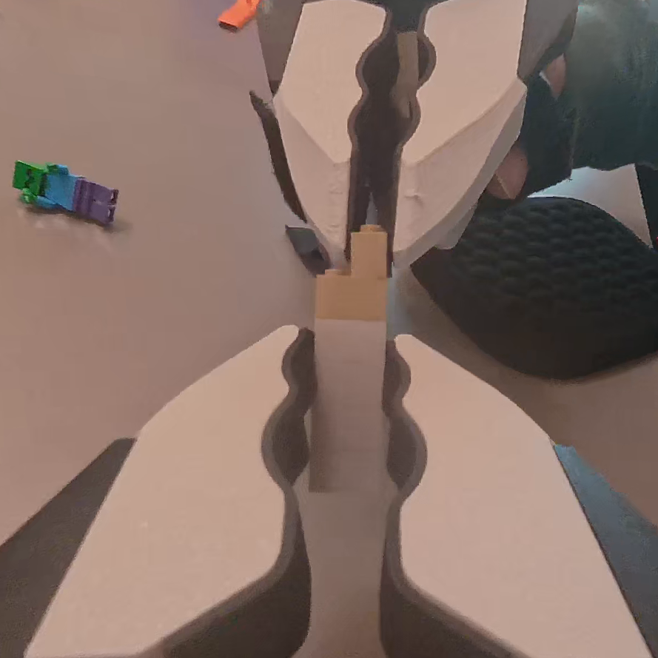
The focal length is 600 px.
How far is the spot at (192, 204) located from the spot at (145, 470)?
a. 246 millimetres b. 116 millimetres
a
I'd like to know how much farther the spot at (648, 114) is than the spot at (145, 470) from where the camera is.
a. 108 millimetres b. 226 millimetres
b
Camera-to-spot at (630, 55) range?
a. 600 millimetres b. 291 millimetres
b
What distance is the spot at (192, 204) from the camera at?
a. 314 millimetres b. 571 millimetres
a
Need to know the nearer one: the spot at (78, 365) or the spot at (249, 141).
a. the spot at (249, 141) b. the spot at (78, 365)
b
